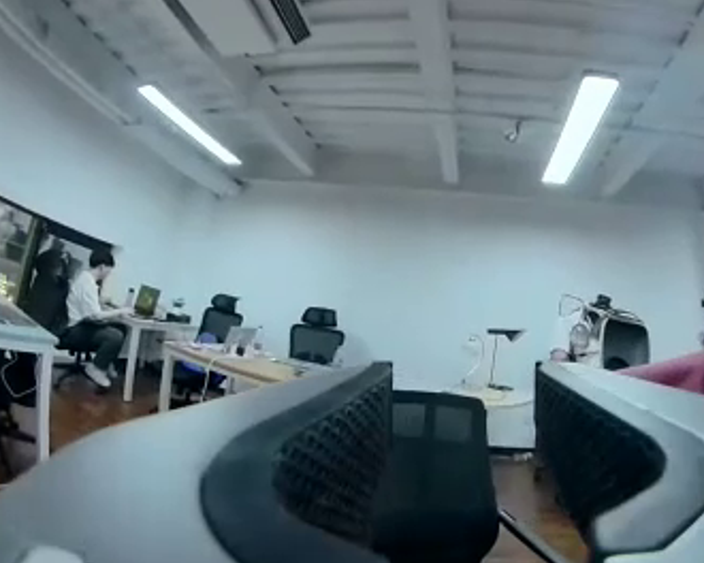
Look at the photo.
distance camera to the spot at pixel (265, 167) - 3859 mm
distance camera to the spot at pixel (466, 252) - 2983 mm
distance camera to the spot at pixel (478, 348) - 2272 mm
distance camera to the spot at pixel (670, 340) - 2138 mm
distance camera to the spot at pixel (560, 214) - 2683 mm
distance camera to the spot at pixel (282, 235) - 3710 mm
